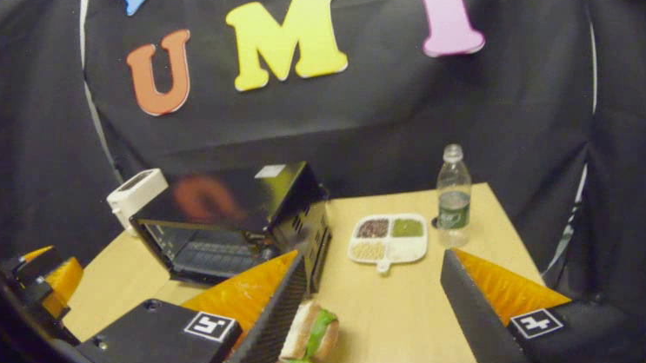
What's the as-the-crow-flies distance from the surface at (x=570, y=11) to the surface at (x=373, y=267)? 91.5 centimetres
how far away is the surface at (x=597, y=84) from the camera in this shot 44.7 centimetres
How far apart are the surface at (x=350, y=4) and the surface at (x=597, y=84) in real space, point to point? 75.5 centimetres
